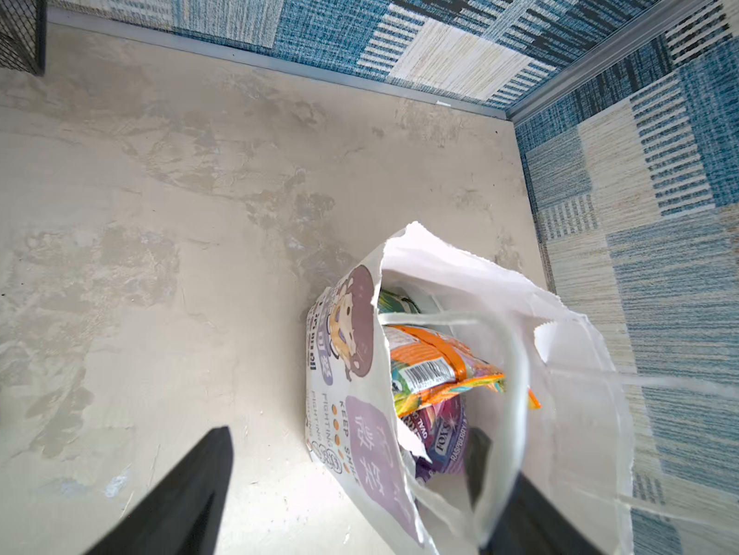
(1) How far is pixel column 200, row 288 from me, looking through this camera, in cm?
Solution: 34.4
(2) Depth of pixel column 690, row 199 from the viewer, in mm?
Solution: 527
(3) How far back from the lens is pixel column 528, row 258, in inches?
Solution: 26.1
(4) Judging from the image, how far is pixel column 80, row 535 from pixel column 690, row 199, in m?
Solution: 0.876
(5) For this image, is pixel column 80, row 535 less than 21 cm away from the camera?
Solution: no
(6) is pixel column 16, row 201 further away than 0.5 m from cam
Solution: no
